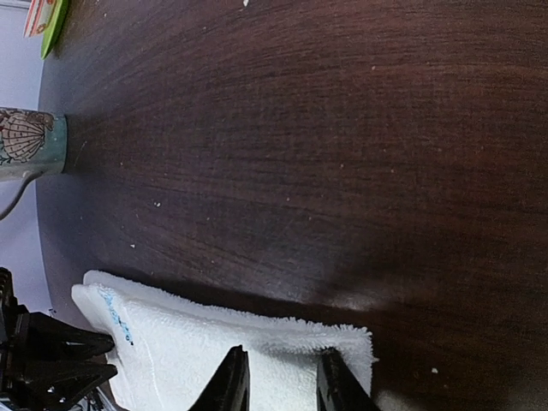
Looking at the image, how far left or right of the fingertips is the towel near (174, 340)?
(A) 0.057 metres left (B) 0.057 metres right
(A)
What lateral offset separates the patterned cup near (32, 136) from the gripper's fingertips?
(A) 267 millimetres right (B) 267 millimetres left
(B)
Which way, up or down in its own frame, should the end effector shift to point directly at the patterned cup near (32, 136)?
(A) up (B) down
(A)
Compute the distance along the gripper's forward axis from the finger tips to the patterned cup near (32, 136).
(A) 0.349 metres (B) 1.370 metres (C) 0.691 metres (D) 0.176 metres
(D)
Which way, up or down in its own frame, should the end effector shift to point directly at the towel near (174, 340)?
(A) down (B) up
(A)
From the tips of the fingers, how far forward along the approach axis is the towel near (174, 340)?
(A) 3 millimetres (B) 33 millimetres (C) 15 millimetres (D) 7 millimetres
(B)
